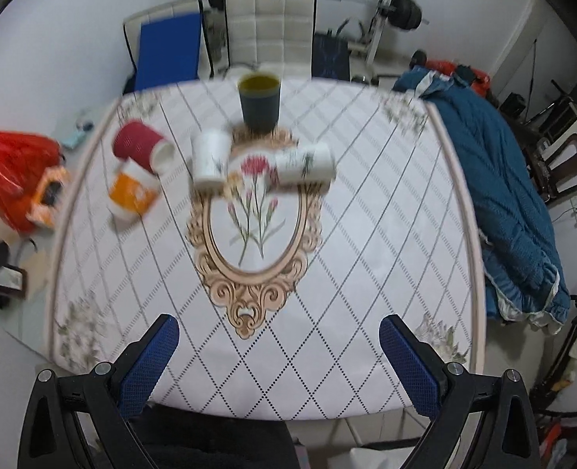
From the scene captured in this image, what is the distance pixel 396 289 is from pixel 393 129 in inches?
13.61

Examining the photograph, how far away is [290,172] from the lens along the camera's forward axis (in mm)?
360

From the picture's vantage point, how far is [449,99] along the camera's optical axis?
3.581ft

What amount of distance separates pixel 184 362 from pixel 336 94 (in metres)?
0.61

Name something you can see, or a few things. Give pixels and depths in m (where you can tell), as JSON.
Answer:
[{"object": "dark grey cup", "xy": [260, 101], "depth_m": 0.357}, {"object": "white flowered cup", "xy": [305, 164], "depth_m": 0.352}, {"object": "red cup", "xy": [141, 146], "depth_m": 0.344}, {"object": "orange-and-white cup", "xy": [131, 194], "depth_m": 0.322}, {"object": "blue blanket", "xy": [508, 192]}, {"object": "white chair", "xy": [269, 31]}]

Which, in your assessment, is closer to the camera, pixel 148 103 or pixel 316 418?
pixel 316 418

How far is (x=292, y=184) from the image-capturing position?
40.3 centimetres

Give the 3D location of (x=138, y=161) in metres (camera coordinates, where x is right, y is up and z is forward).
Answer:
(-0.257, 0.130, 0.348)

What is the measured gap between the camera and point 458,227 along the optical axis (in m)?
0.40

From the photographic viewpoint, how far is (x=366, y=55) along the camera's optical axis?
64.83 inches

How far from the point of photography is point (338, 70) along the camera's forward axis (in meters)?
1.37

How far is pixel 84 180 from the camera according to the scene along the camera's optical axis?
0.40 metres

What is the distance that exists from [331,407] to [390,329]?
0.28 meters

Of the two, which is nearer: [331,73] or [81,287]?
[81,287]

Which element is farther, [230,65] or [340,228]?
[230,65]

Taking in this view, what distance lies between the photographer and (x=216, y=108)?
18.13 inches

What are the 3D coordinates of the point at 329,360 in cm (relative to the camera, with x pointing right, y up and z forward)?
(6.1, -18.0, 31.3)

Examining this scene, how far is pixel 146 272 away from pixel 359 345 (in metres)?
0.35
